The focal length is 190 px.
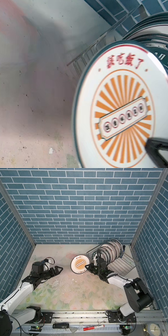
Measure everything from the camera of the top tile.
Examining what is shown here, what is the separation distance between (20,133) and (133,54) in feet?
0.583

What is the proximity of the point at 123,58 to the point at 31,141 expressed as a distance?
0.168 m

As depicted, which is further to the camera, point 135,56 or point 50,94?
point 50,94

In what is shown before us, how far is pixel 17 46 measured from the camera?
1.017 feet

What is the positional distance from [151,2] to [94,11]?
7.83 inches

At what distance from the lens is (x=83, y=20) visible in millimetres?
559

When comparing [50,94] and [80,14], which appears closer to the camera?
[50,94]

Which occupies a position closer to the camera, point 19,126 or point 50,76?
point 19,126

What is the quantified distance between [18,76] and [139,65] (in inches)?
6.71

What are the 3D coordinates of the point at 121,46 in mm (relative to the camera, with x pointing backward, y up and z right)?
(-241, 38, 37)

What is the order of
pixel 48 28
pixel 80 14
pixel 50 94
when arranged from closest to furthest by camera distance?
1. pixel 50 94
2. pixel 48 28
3. pixel 80 14

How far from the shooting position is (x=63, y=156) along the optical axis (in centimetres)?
33.6

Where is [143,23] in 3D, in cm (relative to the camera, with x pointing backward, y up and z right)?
(-51.7, 12.4, 12.3)

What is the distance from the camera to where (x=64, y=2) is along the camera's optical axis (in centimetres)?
49.1

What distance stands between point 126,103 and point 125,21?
23.36 inches

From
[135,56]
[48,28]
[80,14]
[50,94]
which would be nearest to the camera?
[135,56]

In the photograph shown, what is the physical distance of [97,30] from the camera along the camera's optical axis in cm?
61.9

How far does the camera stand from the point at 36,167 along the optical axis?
0.274 metres

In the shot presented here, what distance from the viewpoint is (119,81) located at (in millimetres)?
244

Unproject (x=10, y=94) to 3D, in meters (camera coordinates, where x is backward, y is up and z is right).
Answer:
(-0.268, -0.014, -0.111)

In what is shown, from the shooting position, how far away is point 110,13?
2.413ft

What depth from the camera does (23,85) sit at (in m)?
0.296

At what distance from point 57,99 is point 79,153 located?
19.0 cm
